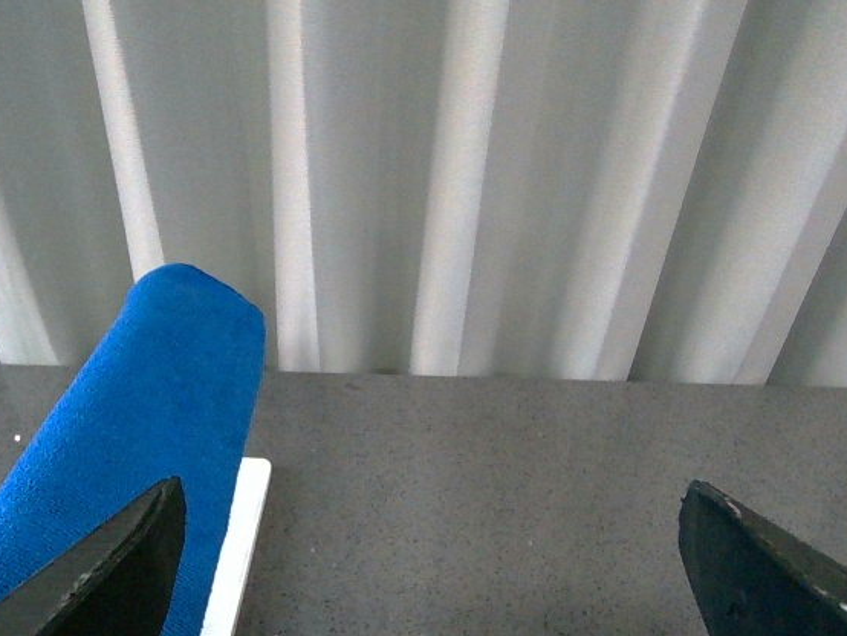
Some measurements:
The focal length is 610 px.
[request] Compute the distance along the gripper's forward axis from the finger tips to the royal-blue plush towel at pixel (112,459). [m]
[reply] 0.150 m.
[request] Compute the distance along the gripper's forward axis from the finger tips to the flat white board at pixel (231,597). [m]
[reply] 0.197 m.
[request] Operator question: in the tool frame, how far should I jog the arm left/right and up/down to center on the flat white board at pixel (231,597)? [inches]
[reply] Left 3.9 in; down 10.1 in.
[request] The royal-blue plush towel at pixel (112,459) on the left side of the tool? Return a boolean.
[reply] True
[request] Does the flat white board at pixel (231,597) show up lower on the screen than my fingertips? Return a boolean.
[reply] True.
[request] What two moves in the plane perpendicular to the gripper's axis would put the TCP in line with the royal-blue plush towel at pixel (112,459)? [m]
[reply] Left 0.130 m; down 0.107 m.
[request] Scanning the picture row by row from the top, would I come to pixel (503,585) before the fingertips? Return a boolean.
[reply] False.
